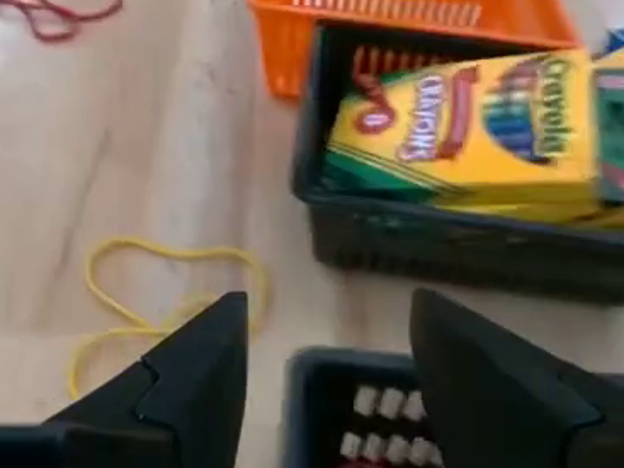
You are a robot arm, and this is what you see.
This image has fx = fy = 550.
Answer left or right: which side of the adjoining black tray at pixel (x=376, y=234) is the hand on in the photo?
left
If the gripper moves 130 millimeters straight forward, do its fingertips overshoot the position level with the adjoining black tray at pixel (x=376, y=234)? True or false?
true
